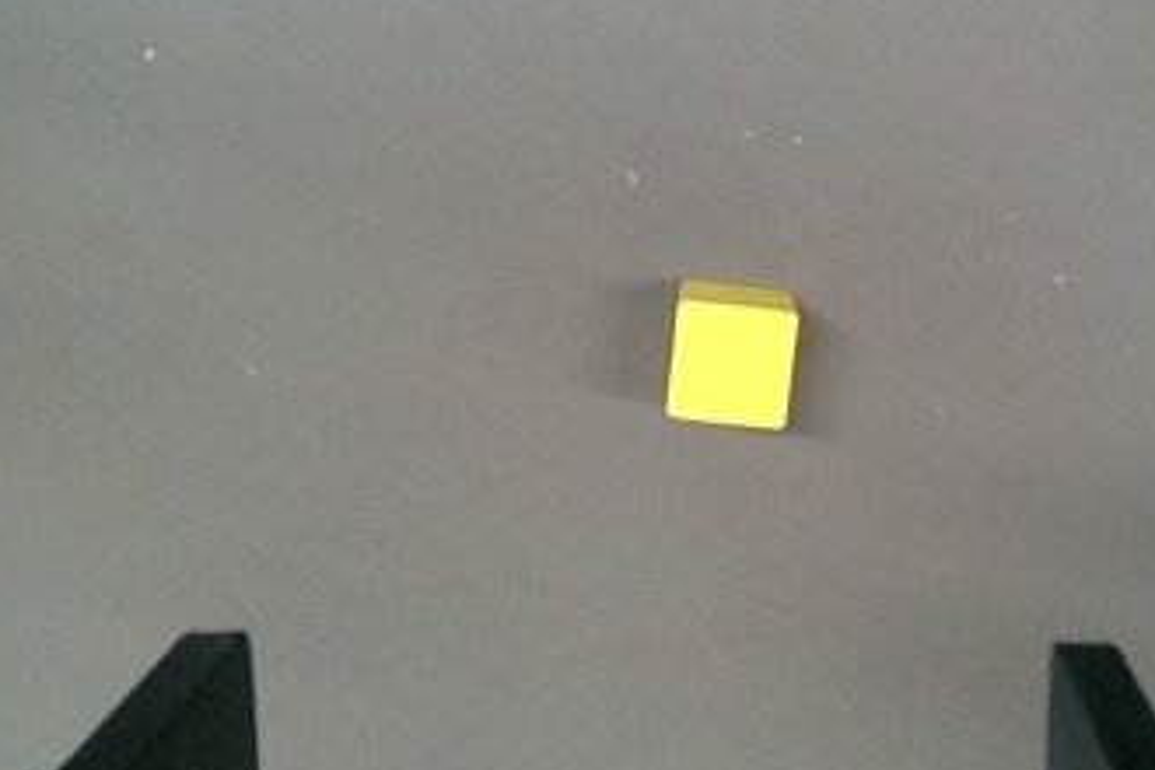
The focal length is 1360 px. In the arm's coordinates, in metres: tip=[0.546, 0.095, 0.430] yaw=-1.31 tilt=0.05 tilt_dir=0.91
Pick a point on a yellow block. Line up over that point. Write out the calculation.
Yellow block: at (733, 355)
Where the gripper would land: (751, 244)
Offset right in the image ~ -0.007 m
Offset up in the image ~ -0.039 m
Image right, in the arm's axes = (cos(yaw), sin(yaw)) = (cos(-1.31), sin(-1.31)) = (0.258, -0.966)
Image up, in the arm's axes = (-sin(yaw), cos(yaw)) = (0.966, 0.258)
Move = offset right * image right + offset up * image up = -0.007 * (0.258, -0.966) + (-0.039) * (0.966, 0.258) = (-0.039, -0.003) m
New position = tip + move = (0.546, 0.095) + (-0.039, -0.003) = (0.507, 0.092) m
Distance to move = sqrt((-0.039)**2 + (-0.003)**2) = 0.039 m
Lined up before the move (within 0.02 m)? 0.039 >= 0.02, so no
